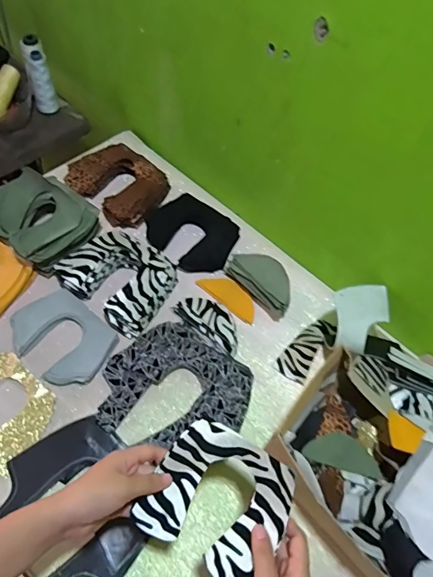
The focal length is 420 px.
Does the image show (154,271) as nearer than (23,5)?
Yes

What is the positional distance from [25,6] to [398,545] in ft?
3.711

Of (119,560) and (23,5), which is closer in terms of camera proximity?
(119,560)

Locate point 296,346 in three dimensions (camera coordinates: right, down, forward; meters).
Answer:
(0.123, 0.092, 0.658)

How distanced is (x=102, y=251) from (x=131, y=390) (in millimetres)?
230

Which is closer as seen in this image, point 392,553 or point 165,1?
point 392,553

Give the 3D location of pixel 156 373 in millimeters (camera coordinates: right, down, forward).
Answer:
(-84, 120, 582)

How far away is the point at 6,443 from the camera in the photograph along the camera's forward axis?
52.7 cm

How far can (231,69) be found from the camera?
630 millimetres

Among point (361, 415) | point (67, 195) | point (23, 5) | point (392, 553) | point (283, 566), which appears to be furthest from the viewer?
point (23, 5)

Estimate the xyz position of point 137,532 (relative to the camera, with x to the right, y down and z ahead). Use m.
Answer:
(-0.094, 0.292, 0.476)

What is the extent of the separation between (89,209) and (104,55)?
13.57 inches

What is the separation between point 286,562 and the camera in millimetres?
374

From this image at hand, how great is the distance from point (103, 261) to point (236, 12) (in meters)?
0.380

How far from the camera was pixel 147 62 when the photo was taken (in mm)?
750

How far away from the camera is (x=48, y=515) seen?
0.355 metres

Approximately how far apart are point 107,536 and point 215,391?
0.223 metres

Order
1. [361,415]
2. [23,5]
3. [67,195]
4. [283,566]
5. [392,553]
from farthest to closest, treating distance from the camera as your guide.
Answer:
[23,5] > [67,195] > [361,415] > [392,553] > [283,566]

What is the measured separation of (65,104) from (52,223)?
0.381 metres

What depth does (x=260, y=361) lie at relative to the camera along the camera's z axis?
2.095ft

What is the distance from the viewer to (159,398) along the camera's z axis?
589 millimetres

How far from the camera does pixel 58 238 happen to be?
657 mm

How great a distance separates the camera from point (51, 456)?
20.45 inches
